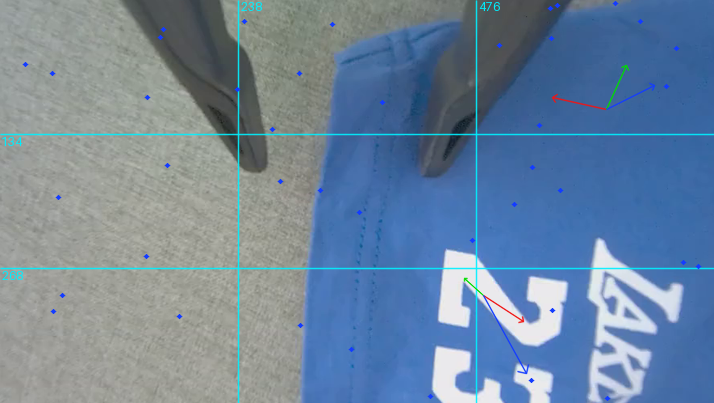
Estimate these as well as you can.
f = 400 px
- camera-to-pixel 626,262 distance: 10 cm
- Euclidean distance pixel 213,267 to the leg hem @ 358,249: 5 cm
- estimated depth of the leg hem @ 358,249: 11 cm
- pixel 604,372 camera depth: 10 cm
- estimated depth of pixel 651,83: 10 cm
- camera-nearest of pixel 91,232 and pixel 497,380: Pixel 497,380
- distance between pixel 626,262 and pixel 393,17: 9 cm
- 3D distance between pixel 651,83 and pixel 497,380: 8 cm
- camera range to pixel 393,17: 11 cm
